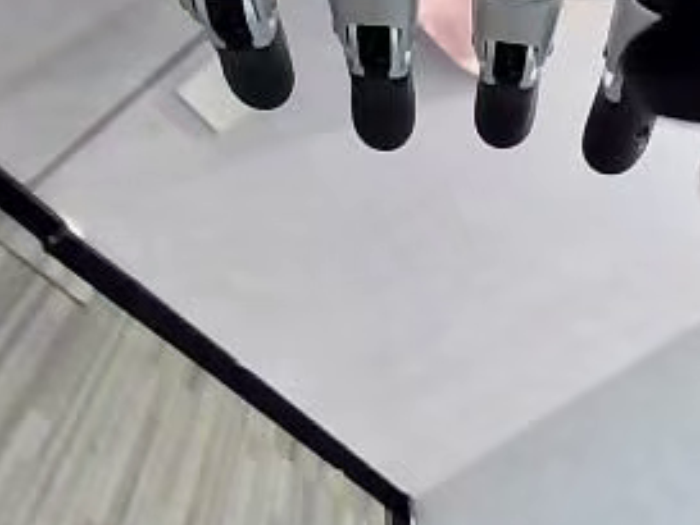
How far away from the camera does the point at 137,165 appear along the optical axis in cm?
124.2

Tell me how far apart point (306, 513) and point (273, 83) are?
3.481ft

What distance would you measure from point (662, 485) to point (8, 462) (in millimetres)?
892

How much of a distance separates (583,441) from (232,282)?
685 mm

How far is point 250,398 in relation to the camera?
4.319ft

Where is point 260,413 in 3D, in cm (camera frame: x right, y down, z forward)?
(-12.6, 22.8, 125.5)

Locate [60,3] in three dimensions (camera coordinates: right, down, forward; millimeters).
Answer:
(-353, -331, 1106)

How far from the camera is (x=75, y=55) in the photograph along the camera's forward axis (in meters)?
1.144

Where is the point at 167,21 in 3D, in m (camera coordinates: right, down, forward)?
(-0.229, -0.319, 1.112)

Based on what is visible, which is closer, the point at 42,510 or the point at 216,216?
the point at 42,510

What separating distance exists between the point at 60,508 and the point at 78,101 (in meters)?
0.543

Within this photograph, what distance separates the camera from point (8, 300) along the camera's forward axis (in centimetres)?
106.2

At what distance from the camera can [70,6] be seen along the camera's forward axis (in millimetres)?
1107

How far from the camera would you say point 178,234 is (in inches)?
51.08

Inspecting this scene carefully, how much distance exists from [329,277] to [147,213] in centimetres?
28.2

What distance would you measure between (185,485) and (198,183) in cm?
43.8

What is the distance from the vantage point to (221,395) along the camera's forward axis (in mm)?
1214

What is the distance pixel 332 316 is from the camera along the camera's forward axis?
1.350 metres

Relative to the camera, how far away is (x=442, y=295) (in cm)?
131.0
